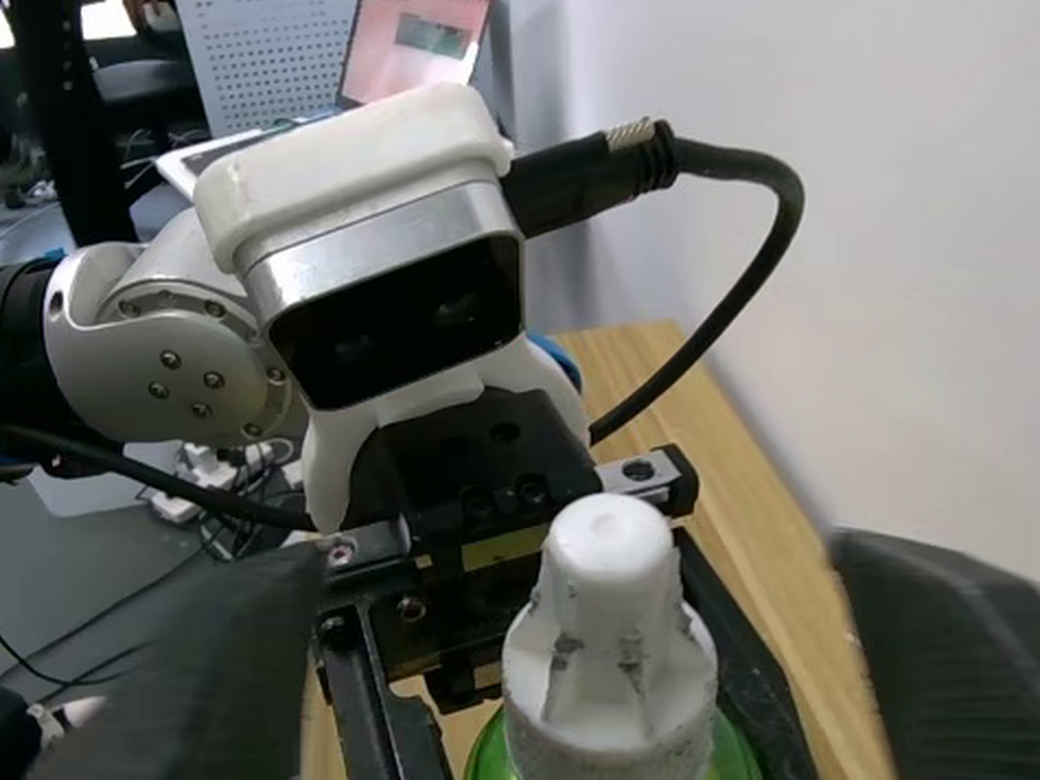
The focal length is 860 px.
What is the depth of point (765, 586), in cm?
47.9
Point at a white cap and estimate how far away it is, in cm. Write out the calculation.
Location: (609, 656)
Endpoints: (504, 662), (714, 662)
Size in the image = 714 - 504 = 210 px
True size ≈ 2.6 cm
Depth = focal length × true size / size in the image = 860 × 2.6 / 210 = 10.6 cm
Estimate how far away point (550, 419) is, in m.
0.17
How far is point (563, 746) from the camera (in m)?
0.10
